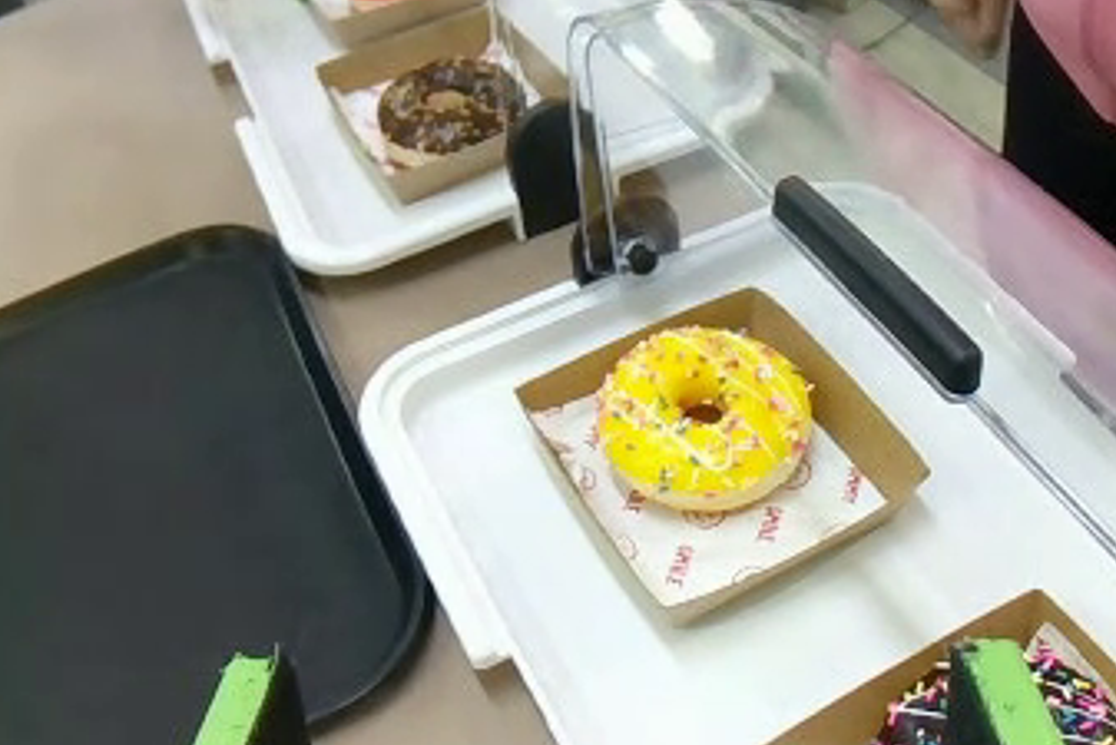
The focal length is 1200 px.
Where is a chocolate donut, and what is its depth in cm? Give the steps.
Position in the image: (452, 104)
Opposite edges: (382, 133), (513, 77)
Span in pixels = √((513 − 382)² + (133 − 77)²) = 142 px
True span ≈ 9.0 cm
Depth = focal length × true span ÷ span in pixels = 1200 × 9.0 ÷ 142 = 76.1 cm
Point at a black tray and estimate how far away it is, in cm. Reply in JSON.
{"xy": [127, 488], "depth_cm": 54.5}
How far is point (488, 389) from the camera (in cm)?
57.2
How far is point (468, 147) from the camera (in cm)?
69.0
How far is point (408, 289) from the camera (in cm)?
64.2
